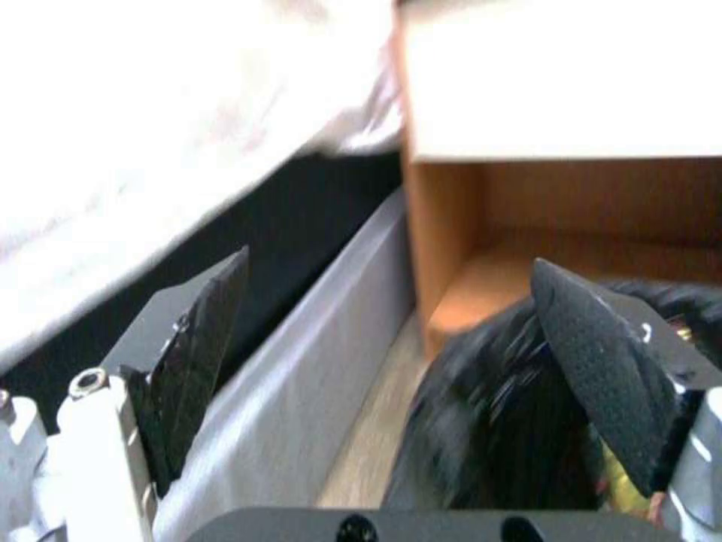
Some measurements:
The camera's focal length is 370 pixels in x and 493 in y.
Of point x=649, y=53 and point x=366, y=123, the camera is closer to point x=649, y=53.
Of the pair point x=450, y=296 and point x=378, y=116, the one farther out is point x=450, y=296.
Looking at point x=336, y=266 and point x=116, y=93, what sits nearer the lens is point x=116, y=93.
